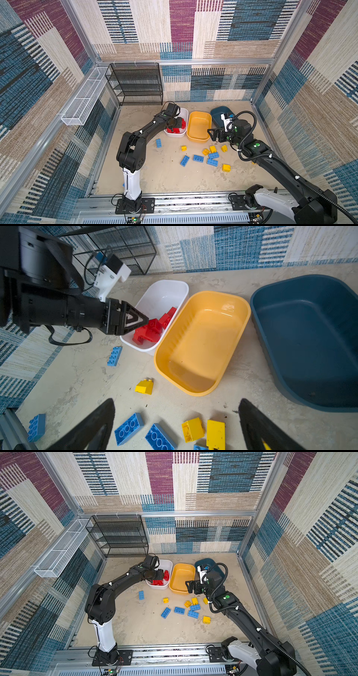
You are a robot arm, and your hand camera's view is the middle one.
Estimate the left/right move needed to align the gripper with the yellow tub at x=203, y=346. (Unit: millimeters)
76 mm to the right

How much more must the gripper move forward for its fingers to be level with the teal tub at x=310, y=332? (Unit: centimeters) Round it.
18 cm

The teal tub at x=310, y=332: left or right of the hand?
right

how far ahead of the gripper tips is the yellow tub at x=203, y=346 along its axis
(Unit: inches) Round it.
9 in

